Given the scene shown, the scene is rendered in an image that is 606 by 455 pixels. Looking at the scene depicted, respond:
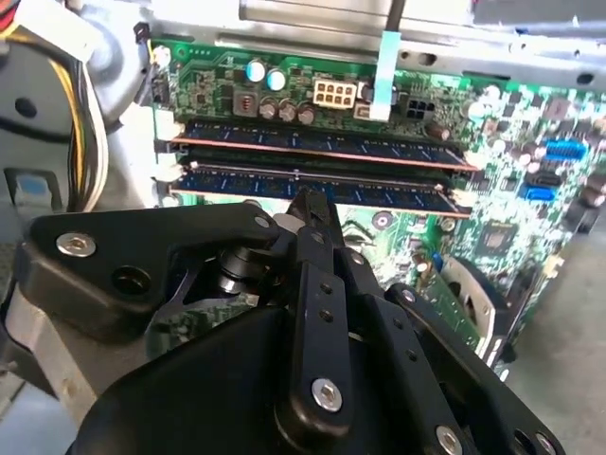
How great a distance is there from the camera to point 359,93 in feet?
0.565

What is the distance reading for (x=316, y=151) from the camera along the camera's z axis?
16.3 centimetres

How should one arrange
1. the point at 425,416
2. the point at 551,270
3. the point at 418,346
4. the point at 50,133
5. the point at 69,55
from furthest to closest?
the point at 551,270
the point at 50,133
the point at 69,55
the point at 418,346
the point at 425,416

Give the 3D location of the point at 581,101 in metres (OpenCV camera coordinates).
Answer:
(0.141, -0.063, 0.187)

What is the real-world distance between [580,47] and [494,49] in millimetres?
44

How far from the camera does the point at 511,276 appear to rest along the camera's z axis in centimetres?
23.8

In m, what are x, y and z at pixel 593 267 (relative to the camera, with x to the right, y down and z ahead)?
(0.167, 0.023, 0.212)

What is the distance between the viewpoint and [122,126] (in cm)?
19.0

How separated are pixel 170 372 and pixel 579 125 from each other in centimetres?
22.4

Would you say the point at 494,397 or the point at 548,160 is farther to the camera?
the point at 548,160

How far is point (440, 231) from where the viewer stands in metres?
0.221

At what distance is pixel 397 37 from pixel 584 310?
18.9 centimetres

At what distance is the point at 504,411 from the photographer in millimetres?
81

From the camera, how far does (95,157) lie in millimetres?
186

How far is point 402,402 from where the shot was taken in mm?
69

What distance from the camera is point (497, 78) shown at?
0.189 m

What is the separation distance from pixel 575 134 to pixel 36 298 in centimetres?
23.7

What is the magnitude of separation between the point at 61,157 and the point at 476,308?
0.737 ft

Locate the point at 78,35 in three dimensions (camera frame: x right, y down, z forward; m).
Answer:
(-0.086, -0.074, 0.143)

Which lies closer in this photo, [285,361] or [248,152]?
[285,361]

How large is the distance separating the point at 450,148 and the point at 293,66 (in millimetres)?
86

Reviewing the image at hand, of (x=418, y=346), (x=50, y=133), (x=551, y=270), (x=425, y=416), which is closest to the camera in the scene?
(x=425, y=416)

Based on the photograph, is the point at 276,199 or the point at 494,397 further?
the point at 276,199
